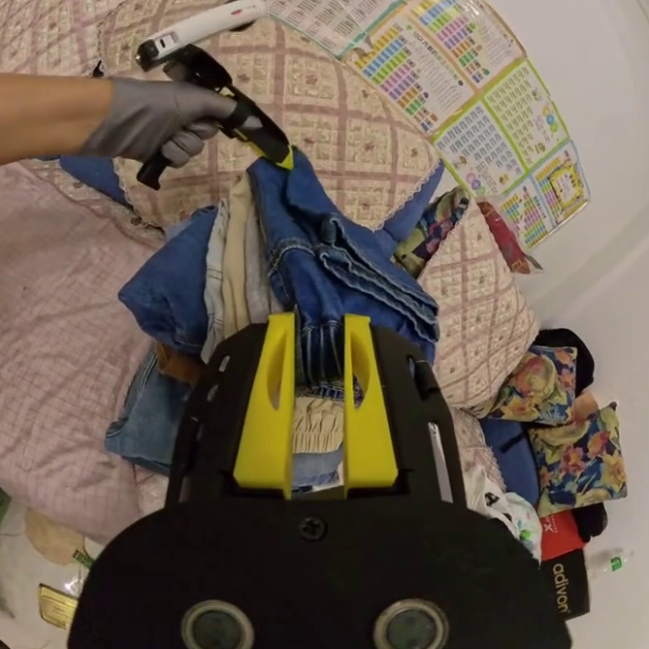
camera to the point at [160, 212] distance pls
Looks like 0.636 meters.

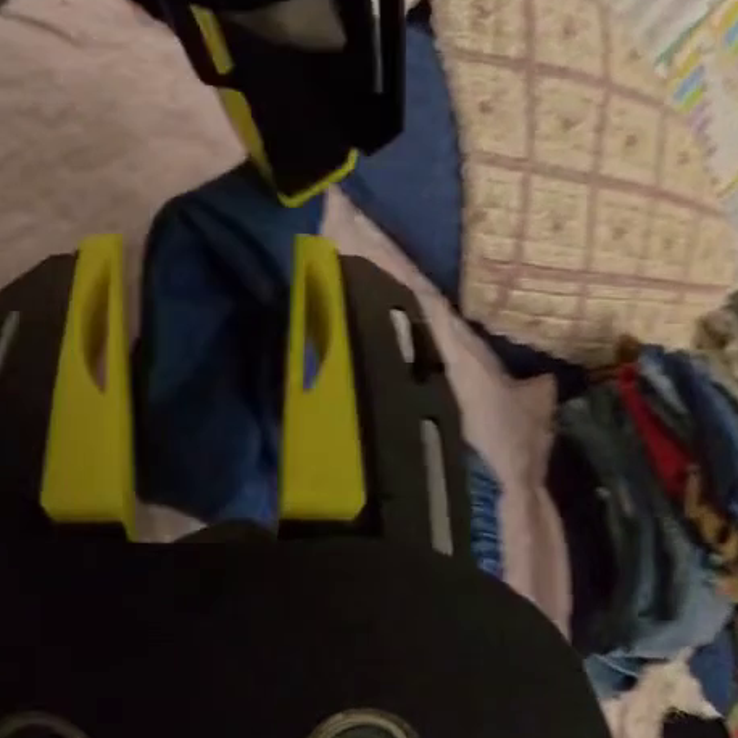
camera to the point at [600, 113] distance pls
Looks like 0.708 meters.

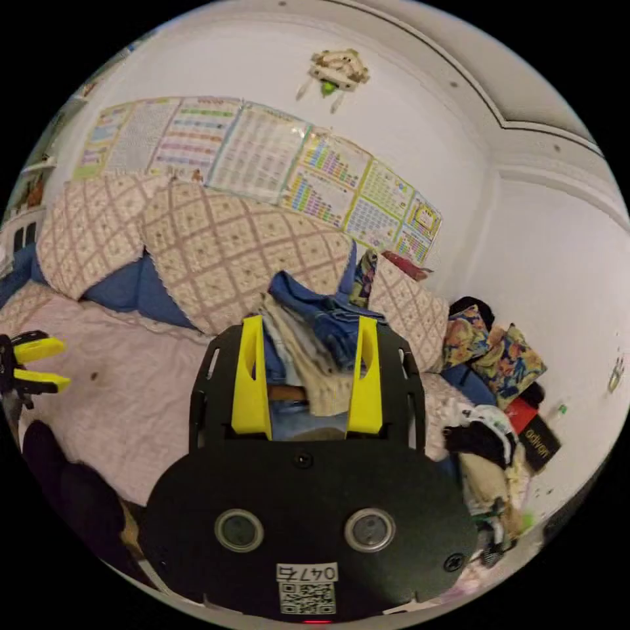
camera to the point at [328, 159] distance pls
Looks like 0.944 meters.

